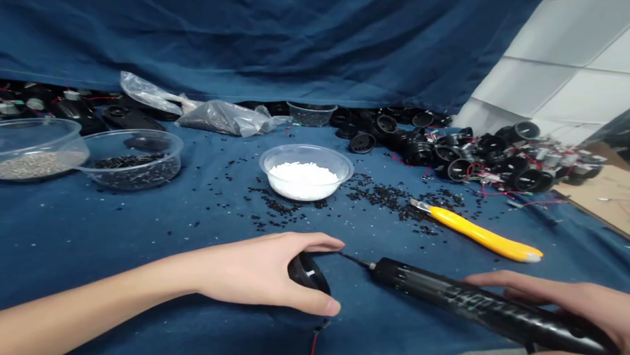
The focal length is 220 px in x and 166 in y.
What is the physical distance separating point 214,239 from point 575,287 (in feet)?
1.039

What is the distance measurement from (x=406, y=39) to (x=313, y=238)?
2.020ft

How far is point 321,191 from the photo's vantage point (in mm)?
323

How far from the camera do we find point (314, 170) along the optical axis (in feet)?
1.208

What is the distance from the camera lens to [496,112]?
61.1 centimetres

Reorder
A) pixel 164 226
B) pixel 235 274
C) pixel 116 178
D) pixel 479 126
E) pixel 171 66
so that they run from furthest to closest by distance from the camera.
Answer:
pixel 479 126, pixel 171 66, pixel 116 178, pixel 164 226, pixel 235 274

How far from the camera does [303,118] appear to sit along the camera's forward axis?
2.036 ft

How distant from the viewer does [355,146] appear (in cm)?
49.6

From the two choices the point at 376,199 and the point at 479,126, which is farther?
the point at 479,126

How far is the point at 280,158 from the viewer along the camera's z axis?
15.94 inches

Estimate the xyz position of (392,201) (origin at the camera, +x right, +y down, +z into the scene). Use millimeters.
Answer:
(127, 54, 367)

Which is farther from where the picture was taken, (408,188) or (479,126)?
(479,126)

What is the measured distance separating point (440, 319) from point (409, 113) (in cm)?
68.7

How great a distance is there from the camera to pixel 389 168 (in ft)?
1.515

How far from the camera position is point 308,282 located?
0.550ft

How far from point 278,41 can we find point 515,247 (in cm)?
64.9

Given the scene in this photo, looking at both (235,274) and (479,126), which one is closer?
(235,274)

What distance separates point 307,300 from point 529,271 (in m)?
0.314

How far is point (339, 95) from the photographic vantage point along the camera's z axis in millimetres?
613

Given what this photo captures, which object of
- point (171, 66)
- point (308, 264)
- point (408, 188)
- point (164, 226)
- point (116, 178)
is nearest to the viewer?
point (308, 264)

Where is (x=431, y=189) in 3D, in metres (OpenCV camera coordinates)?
(0.215, 0.031, 0.414)

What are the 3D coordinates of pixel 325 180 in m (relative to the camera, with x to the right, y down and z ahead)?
(0.016, 0.007, 0.333)

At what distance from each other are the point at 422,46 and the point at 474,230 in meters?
0.547
